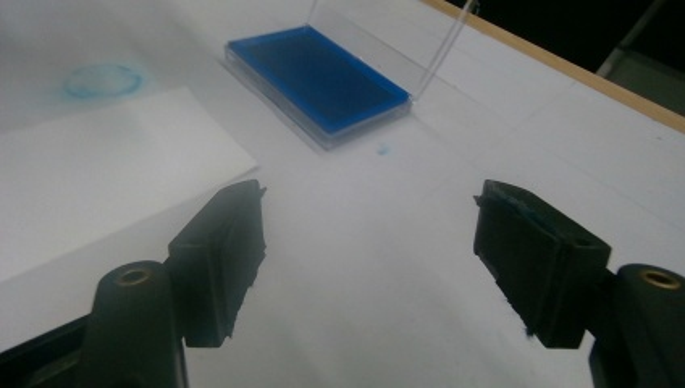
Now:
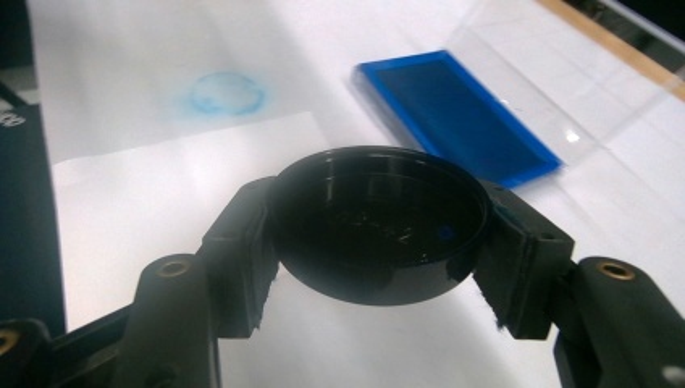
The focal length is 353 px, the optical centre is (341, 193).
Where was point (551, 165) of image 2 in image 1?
[402, 98]
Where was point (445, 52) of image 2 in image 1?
[308, 27]
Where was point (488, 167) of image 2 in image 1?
[348, 105]
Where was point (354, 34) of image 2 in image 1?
[228, 25]
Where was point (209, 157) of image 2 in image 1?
[88, 132]
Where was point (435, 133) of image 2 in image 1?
[300, 86]
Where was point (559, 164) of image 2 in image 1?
[407, 95]
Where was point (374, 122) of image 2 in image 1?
[252, 91]
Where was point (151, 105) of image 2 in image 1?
[22, 97]
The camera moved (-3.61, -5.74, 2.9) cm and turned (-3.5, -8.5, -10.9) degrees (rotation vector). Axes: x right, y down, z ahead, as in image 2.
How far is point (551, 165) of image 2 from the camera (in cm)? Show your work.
Same point in image 1: (402, 98)
Lens distortion: small
With the camera's turn undone = (402, 98) rotated by (3.5, 8.5, 10.9) degrees = (479, 89)
Shift in y = 89 − 165 = -76 px
Pixels from centre = 89 − 193 = -104 px
Depth = (focal length × move down − pixels from centre × move ahead) ÷ shift = (353 × (-5.74) − (-104) × 2.9) ÷ (-76) = (-2026.22 − (-301.6)) ÷ (-76) = -1724.62 ÷ (-76) = 22.7 cm
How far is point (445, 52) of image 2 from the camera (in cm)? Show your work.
Same point in image 1: (308, 27)
Lens distortion: small
With the camera's turn undone = (308, 27) rotated by (3.5, 8.5, 10.9) degrees = (395, 1)
Shift in y = 1 − 52 = -51 px
Pixels from centre = 1 − 193 = -192 px
Depth = (focal length × move down − pixels from centre × move ahead) ÷ shift = (353 × (-5.74) − (-192) × 2.9) ÷ (-51) = (-2026.22 − (-556.8)) ÷ (-51) = -1469.42 ÷ (-51) = 28.8 cm
